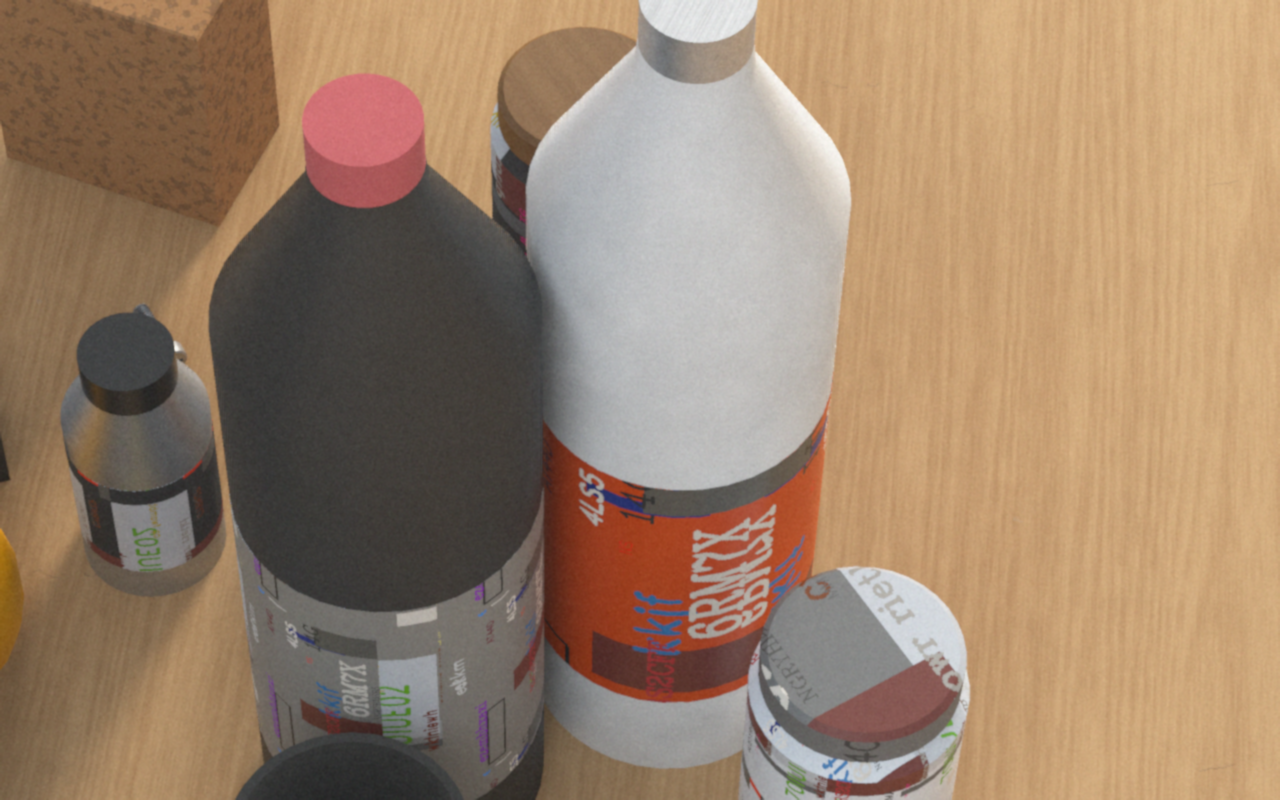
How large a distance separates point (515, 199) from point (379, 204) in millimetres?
276

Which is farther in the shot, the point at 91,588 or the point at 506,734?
the point at 91,588

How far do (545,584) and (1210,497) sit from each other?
0.246m

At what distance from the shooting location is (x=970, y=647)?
46.19 inches

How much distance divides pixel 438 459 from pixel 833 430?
1.002 ft

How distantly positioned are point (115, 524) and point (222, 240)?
0.504 feet

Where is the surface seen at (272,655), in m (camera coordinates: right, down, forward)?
(-0.105, 0.073, 1.040)

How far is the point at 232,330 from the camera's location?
36.99 inches

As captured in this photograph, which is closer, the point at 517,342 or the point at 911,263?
the point at 517,342

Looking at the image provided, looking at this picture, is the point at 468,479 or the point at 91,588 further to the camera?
the point at 91,588

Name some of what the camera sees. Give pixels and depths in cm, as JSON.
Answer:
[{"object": "bottle", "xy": [142, 459], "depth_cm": 111.9}]

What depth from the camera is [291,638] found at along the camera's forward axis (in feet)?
3.349

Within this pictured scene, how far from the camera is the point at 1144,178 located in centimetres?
129.0

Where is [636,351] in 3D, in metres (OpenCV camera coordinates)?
(-0.001, -0.013, 0.970)

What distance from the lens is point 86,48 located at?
121.5 centimetres

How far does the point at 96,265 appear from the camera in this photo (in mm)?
1258

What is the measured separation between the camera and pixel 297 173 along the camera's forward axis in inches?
50.53

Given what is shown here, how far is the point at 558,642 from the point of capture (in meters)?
1.115
